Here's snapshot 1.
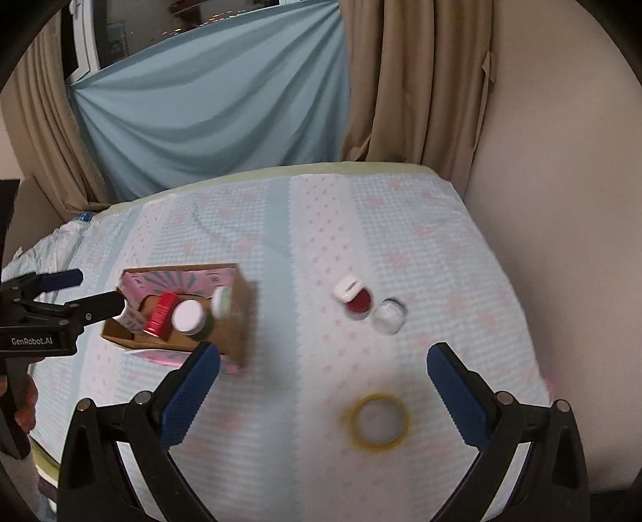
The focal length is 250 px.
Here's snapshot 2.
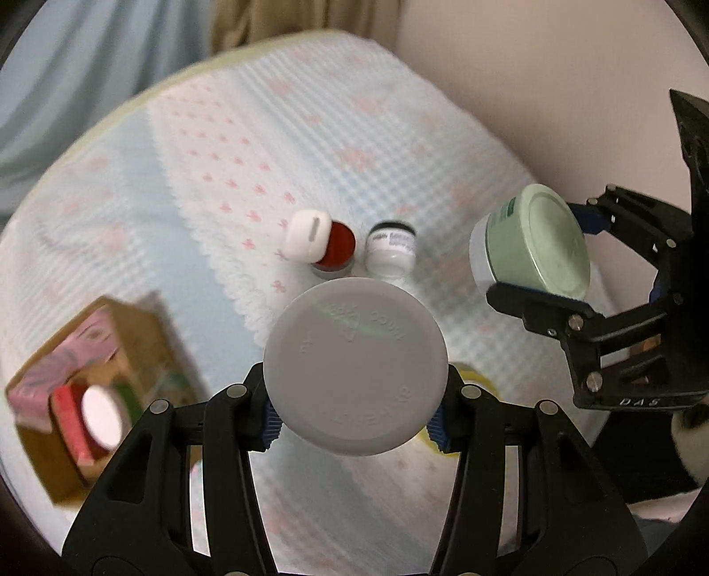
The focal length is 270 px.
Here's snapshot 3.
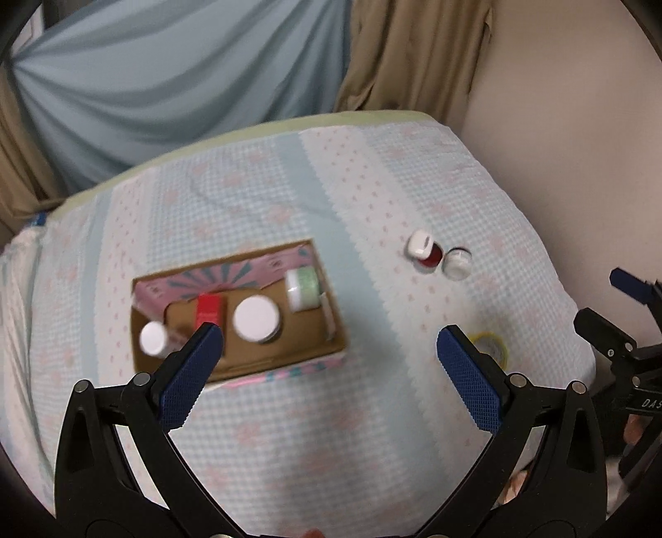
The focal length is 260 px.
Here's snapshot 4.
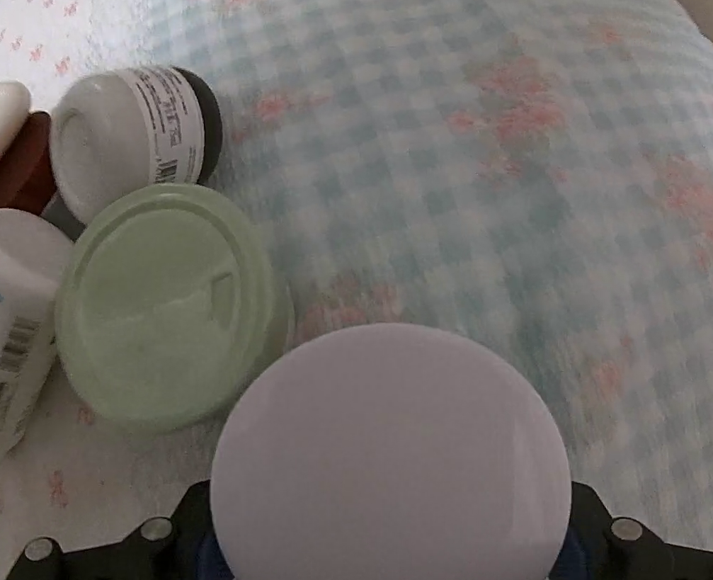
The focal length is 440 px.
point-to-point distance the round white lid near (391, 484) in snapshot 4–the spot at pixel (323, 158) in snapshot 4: 0.118 metres
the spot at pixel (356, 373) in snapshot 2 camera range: 0.075 metres
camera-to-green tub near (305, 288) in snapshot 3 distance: 0.406 metres
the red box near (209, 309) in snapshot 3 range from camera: 0.399 metres
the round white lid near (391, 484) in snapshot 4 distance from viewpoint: 0.070 metres
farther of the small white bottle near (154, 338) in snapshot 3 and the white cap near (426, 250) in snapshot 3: The white cap
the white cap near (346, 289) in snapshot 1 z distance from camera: 0.439 metres
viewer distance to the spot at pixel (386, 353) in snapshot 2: 0.078 metres
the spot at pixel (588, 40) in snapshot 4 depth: 0.164 metres
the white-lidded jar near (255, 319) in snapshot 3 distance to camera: 0.387 metres
